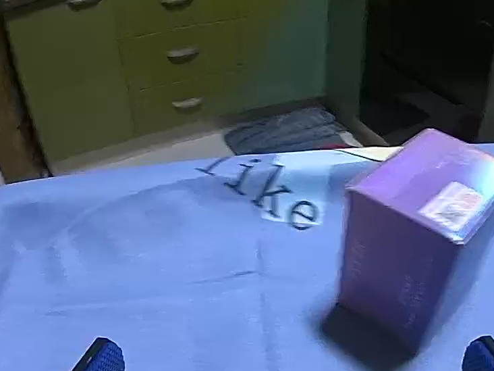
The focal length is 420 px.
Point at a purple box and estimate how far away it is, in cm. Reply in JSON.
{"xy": [416, 236], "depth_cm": 15.8}
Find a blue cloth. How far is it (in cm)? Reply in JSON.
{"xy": [156, 297], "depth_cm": 22.2}
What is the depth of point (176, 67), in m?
1.475
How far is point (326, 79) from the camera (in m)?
1.780
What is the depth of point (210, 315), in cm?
21.4
